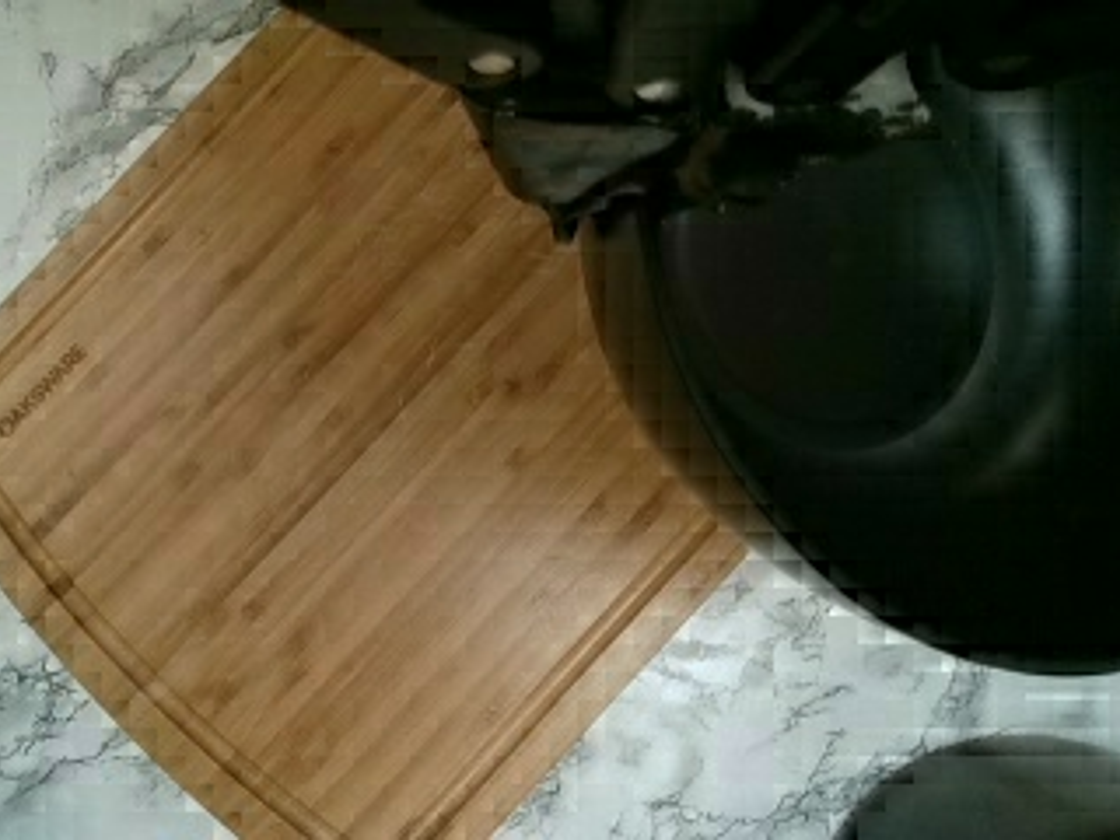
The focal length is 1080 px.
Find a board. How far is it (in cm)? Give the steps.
Position in the image: (320, 474)
Opposite edges: (85, 222), (599, 712)
Apparent size = sqrt((599 - 85)^2 + (712 - 222)^2) = 710 px
Actual size ≈ 29.6 cm
Distance from the camera = focal length * actual size / apparent size = 1080 * 29.6 / 710 = 45.0 cm
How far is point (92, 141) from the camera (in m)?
0.491
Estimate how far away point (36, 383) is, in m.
0.457
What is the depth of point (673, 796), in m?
0.427
